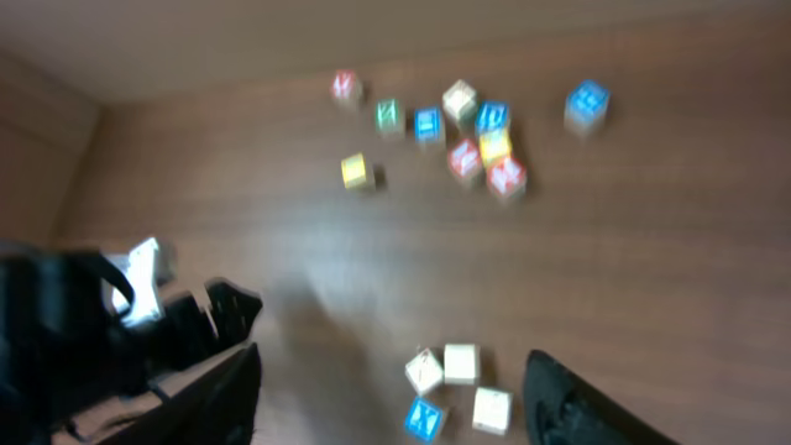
[request] You're looking through the wrist camera. How would you move to aim straight at the animal cube at pixel (586, 103)?
[reply] 19.7 centimeters to the right / 1.2 centimeters up
[request] how far sideways is the airplane cube at pixel (465, 162) from the tool tip
[reply] 7.8 centimeters to the right
[request] How far is it from the fingertips to the blue cube at pixel (492, 121)?
[reply] 39.3 centimeters
[request] depth from camera for the airplane cube at pixel (465, 162)
[reply] 44.0 centimeters
